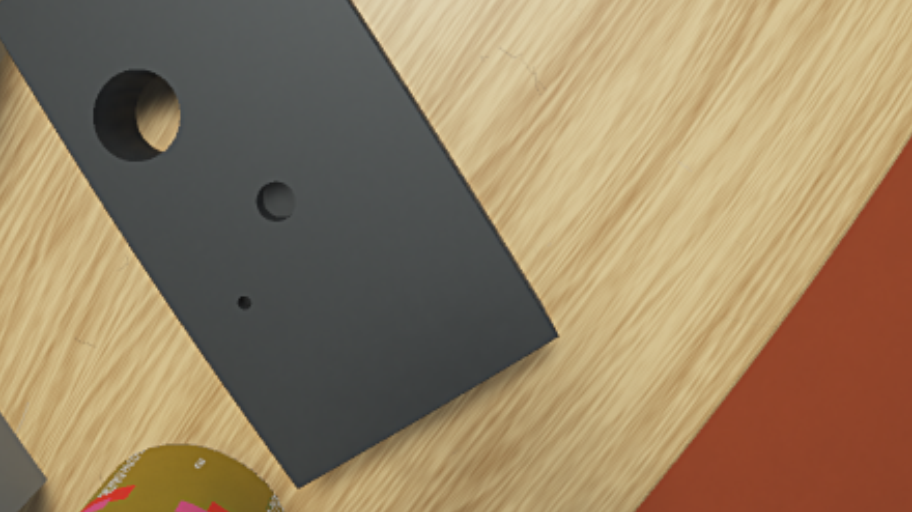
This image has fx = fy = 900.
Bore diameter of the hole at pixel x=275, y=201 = 11 mm
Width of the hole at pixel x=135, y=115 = 26 mm
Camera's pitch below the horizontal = 80 degrees
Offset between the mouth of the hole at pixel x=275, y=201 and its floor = 10 mm
